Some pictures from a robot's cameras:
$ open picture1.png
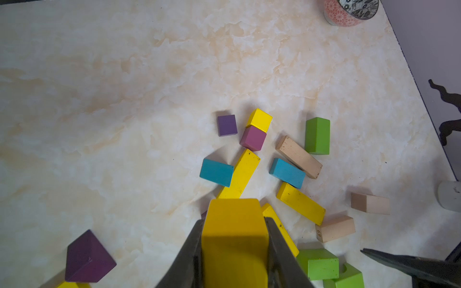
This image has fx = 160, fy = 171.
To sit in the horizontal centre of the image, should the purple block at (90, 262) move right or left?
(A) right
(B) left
(A)
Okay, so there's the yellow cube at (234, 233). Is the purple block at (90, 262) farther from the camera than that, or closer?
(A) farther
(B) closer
(A)
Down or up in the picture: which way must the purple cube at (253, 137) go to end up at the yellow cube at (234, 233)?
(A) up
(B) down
(B)
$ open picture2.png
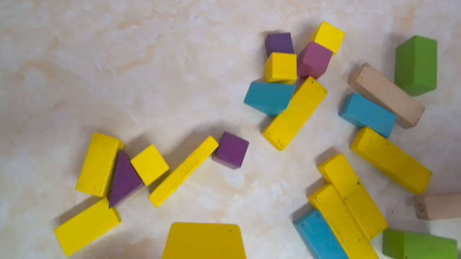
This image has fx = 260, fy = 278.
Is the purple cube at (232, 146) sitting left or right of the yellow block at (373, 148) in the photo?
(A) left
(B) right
(A)
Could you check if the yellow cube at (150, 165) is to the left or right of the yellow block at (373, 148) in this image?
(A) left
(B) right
(A)
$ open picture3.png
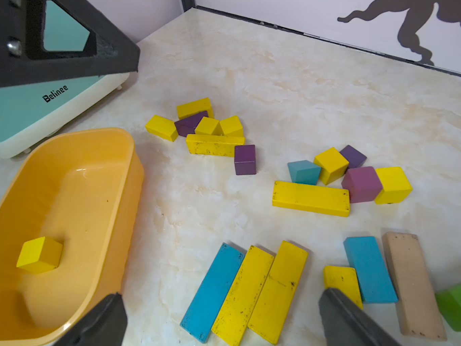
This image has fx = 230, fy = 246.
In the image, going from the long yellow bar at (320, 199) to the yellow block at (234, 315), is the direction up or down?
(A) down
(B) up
(A)
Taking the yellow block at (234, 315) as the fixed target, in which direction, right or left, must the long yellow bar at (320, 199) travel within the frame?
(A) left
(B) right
(A)
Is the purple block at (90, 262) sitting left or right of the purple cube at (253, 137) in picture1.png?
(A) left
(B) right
(A)
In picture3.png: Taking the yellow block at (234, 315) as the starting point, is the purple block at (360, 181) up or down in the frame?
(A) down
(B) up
(B)
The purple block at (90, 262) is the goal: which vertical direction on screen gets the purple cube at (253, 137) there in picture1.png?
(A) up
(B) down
(B)
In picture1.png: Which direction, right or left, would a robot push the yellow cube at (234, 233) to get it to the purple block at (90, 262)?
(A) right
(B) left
(B)
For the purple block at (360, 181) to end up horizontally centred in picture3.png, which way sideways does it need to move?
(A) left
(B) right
(A)
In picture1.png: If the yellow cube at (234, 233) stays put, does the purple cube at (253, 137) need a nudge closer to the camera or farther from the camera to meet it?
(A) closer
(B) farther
(A)
